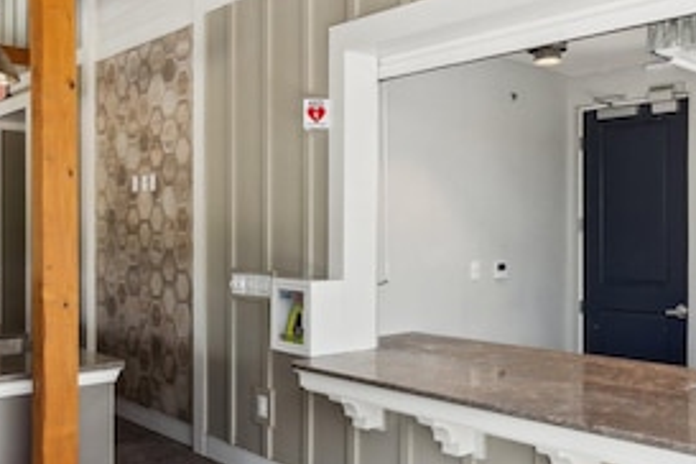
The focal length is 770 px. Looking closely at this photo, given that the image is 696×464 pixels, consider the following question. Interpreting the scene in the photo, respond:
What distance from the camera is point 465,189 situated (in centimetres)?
501

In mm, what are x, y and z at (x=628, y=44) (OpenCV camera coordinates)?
(1712, -1138, 4468)

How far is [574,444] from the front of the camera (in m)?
2.22

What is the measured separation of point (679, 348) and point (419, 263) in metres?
1.79

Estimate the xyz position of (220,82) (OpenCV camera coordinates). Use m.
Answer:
(-0.70, -0.86, 4.56)

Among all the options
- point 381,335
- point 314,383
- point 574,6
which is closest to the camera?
point 574,6

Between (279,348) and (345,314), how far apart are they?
40 centimetres

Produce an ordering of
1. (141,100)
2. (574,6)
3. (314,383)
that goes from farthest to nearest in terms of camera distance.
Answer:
1. (141,100)
2. (314,383)
3. (574,6)

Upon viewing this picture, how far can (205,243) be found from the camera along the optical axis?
4.68 m

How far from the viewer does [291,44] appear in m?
3.95

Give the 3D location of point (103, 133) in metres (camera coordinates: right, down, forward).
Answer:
(-1.75, -0.72, 5.93)

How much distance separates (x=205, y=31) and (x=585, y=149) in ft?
9.06

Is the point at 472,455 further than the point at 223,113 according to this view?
No

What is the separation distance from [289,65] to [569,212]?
263 cm

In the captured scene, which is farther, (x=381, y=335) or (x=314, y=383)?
(x=381, y=335)

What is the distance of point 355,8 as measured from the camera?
11.5 feet

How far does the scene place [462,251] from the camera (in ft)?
16.4

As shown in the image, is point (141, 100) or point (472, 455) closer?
point (472, 455)

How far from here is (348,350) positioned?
3596 millimetres

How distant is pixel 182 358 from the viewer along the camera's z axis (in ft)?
16.2

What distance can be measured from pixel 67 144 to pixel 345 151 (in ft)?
3.79

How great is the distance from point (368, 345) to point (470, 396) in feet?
3.80

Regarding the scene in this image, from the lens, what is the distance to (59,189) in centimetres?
320
